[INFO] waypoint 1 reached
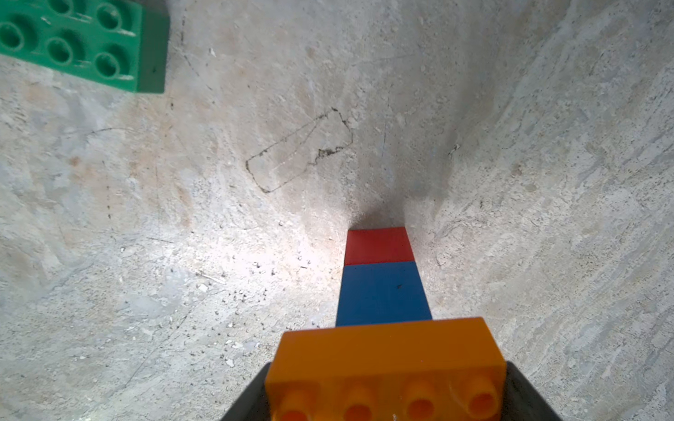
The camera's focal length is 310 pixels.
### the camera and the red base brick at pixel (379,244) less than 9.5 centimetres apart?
no

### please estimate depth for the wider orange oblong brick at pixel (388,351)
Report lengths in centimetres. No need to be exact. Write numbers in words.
eight centimetres

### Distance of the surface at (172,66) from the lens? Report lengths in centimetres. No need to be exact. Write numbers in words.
fifteen centimetres

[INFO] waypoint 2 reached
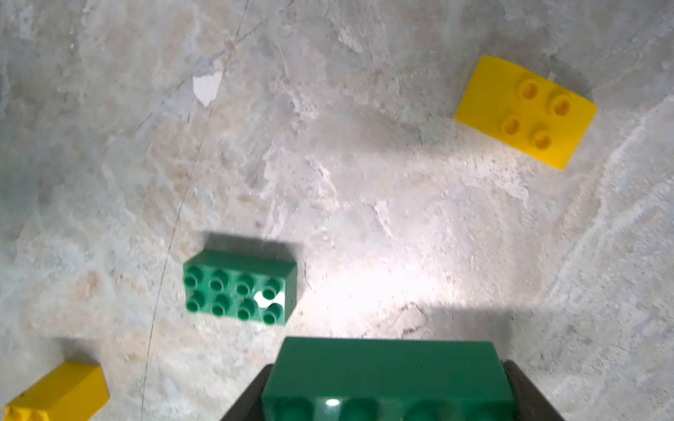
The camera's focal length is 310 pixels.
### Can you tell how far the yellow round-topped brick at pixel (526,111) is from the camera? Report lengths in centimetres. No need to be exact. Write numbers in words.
thirteen centimetres

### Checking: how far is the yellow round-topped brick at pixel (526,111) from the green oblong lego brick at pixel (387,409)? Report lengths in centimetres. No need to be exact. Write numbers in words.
thirteen centimetres

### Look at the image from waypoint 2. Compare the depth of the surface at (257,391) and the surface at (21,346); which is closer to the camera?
the surface at (257,391)

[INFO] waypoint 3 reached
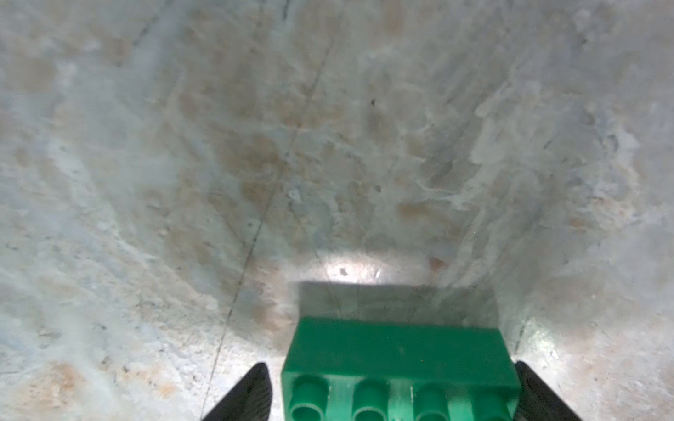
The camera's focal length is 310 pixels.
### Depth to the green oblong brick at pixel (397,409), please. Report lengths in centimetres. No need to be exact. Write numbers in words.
eight centimetres

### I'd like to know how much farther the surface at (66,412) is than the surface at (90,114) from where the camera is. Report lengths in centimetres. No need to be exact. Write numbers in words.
five centimetres

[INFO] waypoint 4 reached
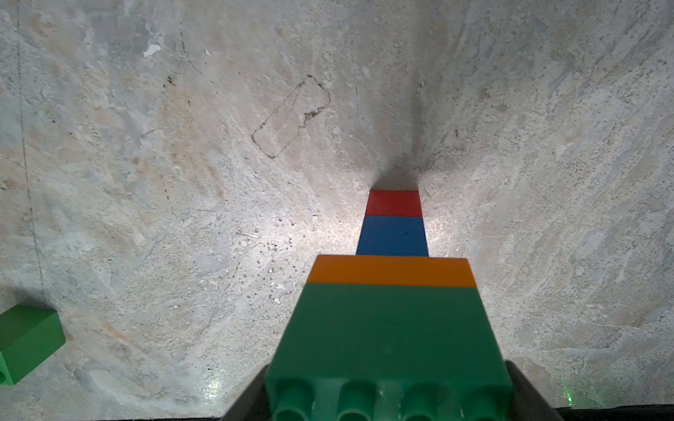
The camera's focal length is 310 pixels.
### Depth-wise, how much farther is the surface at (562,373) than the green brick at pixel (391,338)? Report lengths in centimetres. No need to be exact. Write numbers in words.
fifteen centimetres

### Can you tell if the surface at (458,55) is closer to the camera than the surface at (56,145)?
yes

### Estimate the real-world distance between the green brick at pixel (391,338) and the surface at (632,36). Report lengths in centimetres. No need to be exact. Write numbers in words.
twenty centimetres

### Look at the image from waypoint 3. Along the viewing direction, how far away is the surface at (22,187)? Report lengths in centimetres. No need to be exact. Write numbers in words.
ten centimetres

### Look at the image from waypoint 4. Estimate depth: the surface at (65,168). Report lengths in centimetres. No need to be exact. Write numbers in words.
twenty-three centimetres

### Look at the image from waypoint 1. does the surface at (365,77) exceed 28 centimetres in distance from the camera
no

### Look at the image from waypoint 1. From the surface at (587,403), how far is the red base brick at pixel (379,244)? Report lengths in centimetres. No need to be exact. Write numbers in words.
twenty centimetres

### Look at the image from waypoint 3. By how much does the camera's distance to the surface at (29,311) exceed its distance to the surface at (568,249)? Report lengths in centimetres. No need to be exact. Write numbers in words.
four centimetres

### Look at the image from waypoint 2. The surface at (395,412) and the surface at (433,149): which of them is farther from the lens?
the surface at (433,149)

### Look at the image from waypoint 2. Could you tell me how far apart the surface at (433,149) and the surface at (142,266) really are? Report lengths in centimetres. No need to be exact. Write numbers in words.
twenty-one centimetres

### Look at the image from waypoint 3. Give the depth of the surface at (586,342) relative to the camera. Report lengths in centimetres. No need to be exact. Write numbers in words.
nine centimetres

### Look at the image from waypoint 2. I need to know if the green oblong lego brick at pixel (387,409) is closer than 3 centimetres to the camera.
no

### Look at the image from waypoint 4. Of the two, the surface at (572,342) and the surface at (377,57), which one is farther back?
the surface at (572,342)

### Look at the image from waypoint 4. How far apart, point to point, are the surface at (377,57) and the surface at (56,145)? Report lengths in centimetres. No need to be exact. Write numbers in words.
twenty-one centimetres

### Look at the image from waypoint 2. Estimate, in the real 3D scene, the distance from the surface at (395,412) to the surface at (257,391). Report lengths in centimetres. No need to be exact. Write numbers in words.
four centimetres

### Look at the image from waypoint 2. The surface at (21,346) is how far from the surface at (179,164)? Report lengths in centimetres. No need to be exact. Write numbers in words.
twenty-one centimetres

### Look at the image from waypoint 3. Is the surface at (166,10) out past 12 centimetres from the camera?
no

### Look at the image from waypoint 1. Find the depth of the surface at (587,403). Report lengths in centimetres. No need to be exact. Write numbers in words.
twenty centimetres

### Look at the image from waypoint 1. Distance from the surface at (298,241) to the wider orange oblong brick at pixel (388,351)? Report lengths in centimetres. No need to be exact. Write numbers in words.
ten centimetres

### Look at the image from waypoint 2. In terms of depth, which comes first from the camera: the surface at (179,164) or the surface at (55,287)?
the surface at (179,164)

